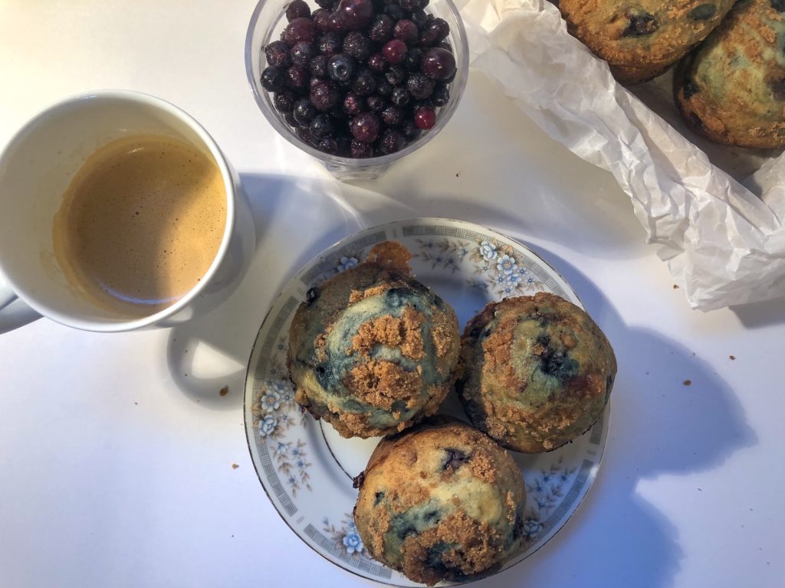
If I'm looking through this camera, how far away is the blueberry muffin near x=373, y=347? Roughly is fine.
0.32 metres
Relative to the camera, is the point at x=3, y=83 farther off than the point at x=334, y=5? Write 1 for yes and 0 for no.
1
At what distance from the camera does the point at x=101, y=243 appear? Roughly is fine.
0.35 metres
